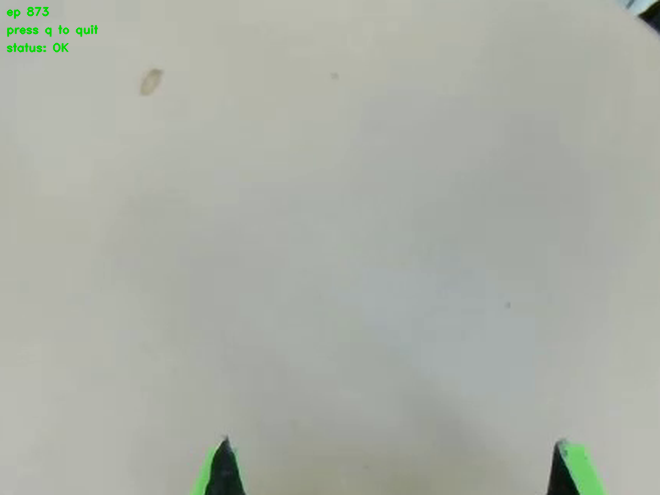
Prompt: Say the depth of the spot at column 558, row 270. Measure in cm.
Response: 26.3 centimetres

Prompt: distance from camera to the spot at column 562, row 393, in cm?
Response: 24.8 centimetres

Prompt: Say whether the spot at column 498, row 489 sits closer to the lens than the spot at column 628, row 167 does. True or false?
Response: true

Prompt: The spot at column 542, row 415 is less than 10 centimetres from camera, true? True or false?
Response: false

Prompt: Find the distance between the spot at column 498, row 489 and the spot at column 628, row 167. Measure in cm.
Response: 18.8 centimetres

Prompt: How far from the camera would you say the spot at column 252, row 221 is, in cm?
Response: 26.3 centimetres

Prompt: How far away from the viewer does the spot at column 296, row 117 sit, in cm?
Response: 27.7 centimetres

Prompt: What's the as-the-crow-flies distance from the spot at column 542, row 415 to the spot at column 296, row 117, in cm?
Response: 18.9 centimetres

